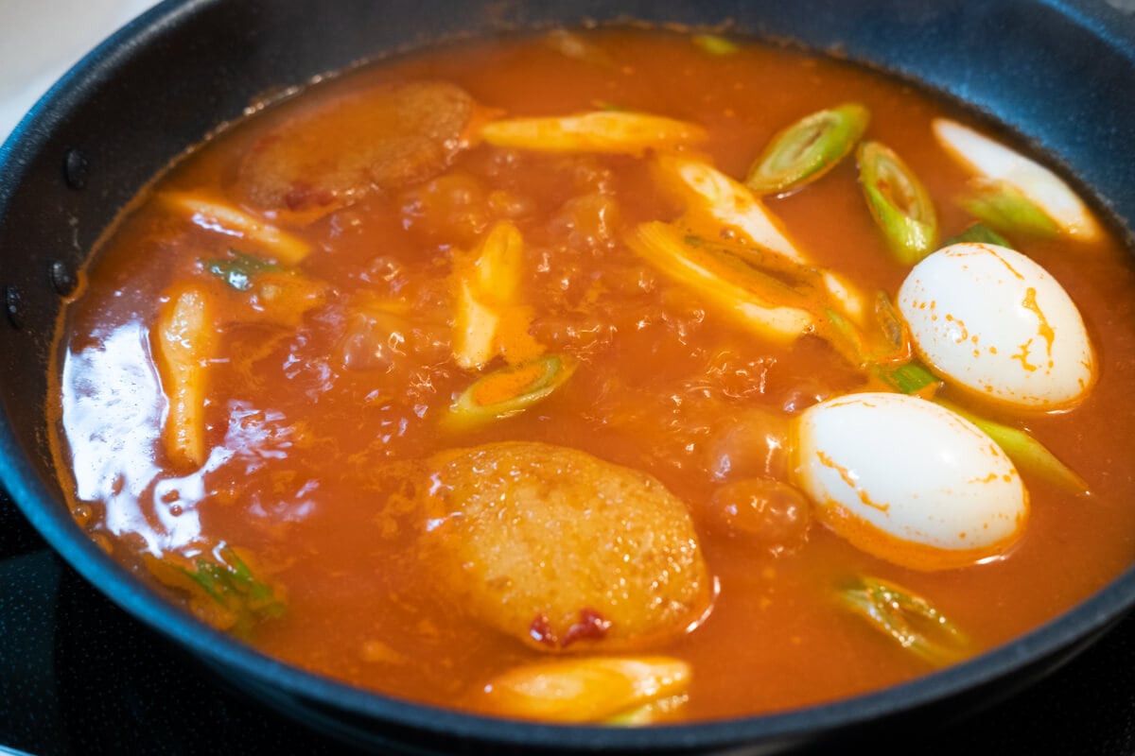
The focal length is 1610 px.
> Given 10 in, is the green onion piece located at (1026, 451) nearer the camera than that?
nope
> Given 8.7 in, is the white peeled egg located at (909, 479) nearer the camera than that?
nope
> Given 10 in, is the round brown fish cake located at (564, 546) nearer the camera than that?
nope
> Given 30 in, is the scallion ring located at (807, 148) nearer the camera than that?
yep
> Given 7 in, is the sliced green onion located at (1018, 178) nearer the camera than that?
nope
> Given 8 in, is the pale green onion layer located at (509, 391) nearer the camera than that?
nope
